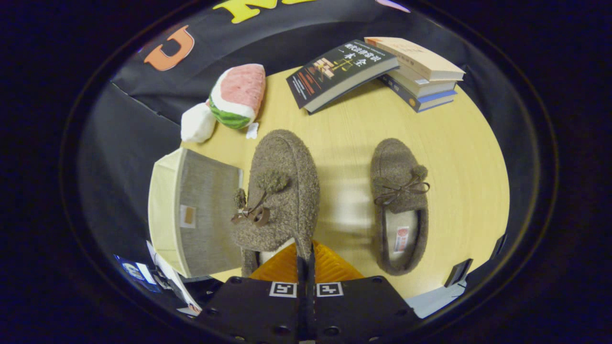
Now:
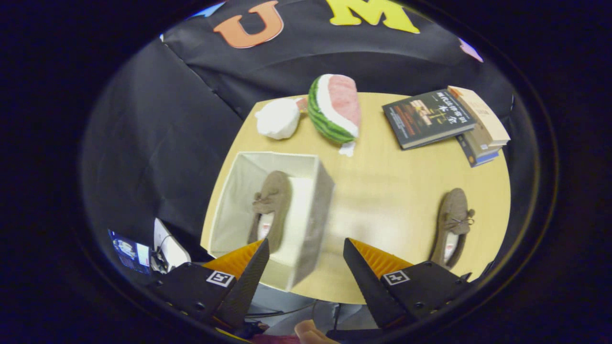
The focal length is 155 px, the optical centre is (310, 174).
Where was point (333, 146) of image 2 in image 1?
[241, 133]
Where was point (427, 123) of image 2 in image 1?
[329, 75]
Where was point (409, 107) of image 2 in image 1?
[312, 68]
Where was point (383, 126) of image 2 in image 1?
[290, 97]
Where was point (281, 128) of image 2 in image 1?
[195, 131]
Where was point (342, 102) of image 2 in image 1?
[231, 89]
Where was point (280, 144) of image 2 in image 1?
[205, 145]
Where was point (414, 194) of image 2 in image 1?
[329, 162]
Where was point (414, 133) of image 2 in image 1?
[314, 91]
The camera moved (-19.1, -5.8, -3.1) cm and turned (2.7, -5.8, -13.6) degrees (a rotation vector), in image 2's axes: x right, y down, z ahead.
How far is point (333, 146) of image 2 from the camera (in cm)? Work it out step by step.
In image 1: (241, 133)
Lens distortion: too large to triangulate
Depth ≈ 45.0 cm
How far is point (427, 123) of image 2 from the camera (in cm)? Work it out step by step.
In image 1: (329, 75)
Lens distortion: too large to triangulate
Depth ≈ 30.5 cm
